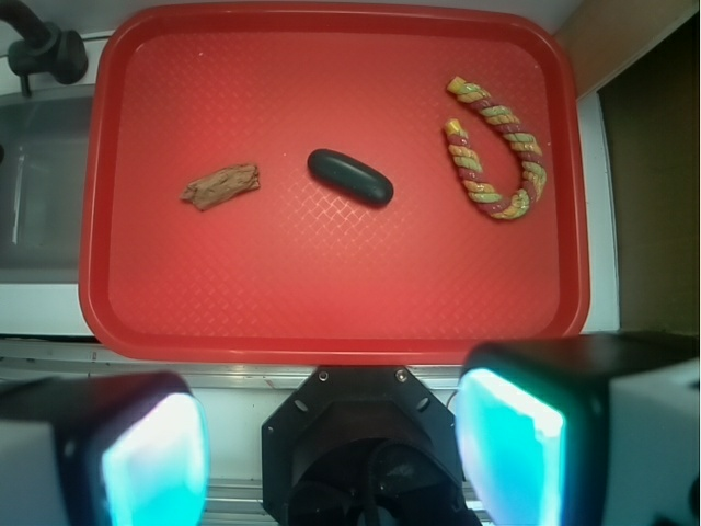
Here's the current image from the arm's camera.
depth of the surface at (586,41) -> 0.280 m
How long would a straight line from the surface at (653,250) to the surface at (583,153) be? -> 0.103 m
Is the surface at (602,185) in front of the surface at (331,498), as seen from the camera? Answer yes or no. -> No
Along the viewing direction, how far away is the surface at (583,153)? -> 0.312 m
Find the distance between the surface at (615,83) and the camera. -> 0.299 m
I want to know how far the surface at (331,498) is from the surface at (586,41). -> 0.400 m
